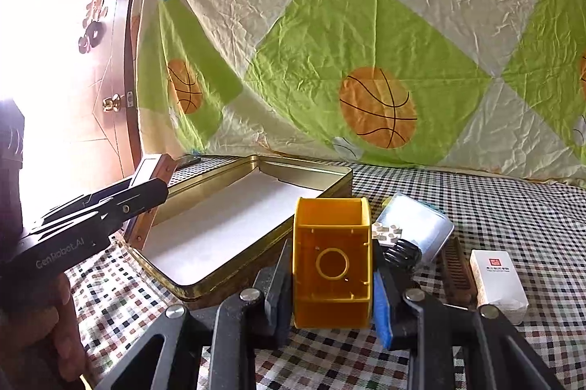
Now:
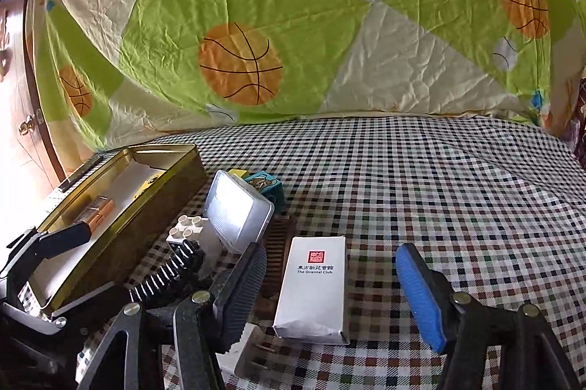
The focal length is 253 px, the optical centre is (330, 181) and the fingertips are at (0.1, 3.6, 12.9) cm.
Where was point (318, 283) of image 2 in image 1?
[503, 277]
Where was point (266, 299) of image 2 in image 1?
[464, 290]
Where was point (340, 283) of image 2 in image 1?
[516, 278]
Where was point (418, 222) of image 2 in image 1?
[536, 252]
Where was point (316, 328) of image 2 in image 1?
[513, 303]
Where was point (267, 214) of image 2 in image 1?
[449, 231]
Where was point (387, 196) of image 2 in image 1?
[511, 234]
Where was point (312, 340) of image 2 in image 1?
[510, 313]
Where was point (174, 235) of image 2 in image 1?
[376, 237]
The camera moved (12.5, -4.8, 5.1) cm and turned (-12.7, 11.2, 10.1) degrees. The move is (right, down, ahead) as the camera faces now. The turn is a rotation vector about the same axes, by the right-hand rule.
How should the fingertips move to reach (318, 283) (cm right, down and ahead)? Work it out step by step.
Same point in image 1: (503, 277)
Lens distortion: too large to triangulate
Depth by eye: about 15.0 cm
Right of the camera: about -0.7 cm
Down from the camera: about 6.4 cm
From the fingertips = (right, down, depth) - fingertips = (-0.7, 6.4, 15.0) - (0.1, 3.6, 12.9) = (-0.8, 2.8, 2.1) cm
Would closing now pinch that exact spot? no
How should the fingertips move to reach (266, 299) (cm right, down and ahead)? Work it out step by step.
Same point in image 1: (464, 290)
Lens distortion: too large to triangulate
Depth by eye: about 15.3 cm
Right of the camera: about -4.3 cm
Down from the camera: about 8.0 cm
From the fingertips = (right, down, depth) - fingertips = (-4.3, 8.0, 15.3) - (0.1, 3.6, 12.9) = (-4.4, 4.4, 2.4) cm
Would closing now pinch that exact spot? no
